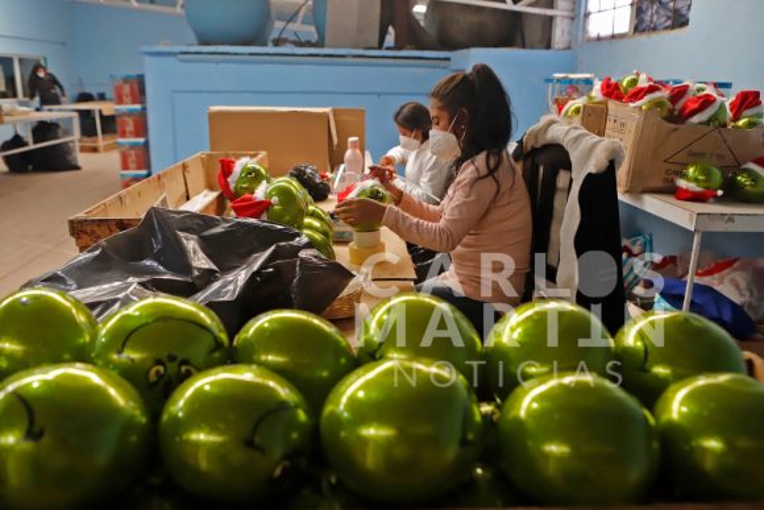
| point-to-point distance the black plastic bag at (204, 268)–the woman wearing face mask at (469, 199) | 34.2 inches |
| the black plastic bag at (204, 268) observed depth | 65.0 inches |
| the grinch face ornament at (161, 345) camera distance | 42.2 inches |
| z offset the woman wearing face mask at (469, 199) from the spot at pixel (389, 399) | 51.5 inches |
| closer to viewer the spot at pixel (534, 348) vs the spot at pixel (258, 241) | The spot at pixel (534, 348) |
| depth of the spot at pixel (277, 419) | 38.1 inches |
